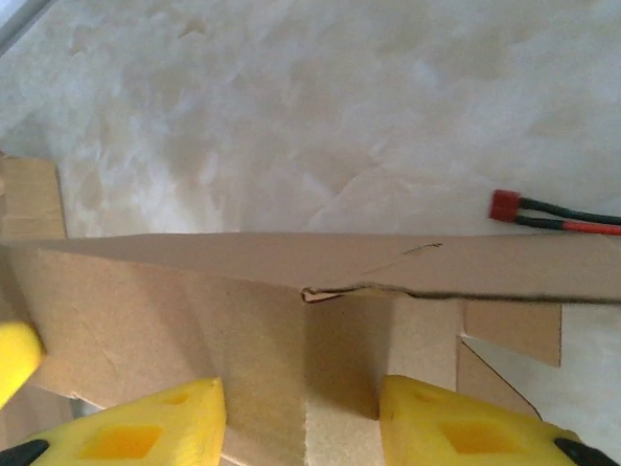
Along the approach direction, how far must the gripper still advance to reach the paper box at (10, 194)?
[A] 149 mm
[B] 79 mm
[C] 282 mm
[C]
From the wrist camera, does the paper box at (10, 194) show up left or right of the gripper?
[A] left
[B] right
[A]
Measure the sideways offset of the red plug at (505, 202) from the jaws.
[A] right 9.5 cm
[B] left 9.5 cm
[A]
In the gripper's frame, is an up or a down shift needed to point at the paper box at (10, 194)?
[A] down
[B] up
[A]
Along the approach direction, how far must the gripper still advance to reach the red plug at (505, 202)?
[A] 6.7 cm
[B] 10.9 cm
[B]
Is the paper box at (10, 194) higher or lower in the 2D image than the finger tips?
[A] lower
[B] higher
[B]
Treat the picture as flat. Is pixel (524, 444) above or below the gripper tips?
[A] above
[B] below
[B]
